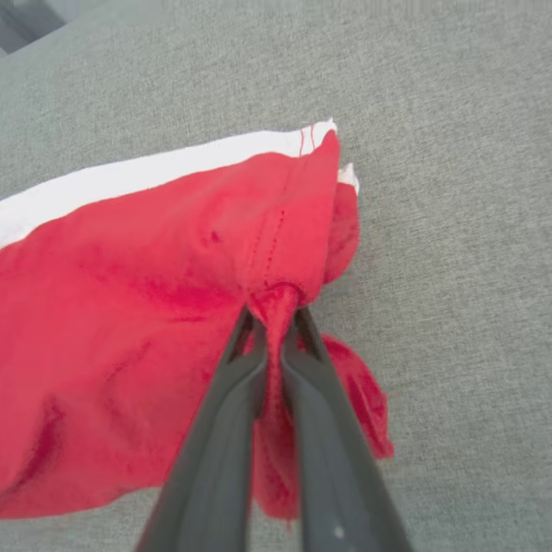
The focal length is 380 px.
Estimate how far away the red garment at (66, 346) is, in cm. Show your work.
Actual size ≈ 16.4 cm
Endpoints: (66, 175), (66, 511)
Size in the image = 511 − 175 = 336 px
Depth = focal length × actual size ÷ size in the image = 380 × 16.4 ÷ 336 = 18.5 cm
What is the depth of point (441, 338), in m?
0.148
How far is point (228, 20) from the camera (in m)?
0.216
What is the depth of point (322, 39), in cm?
19.4
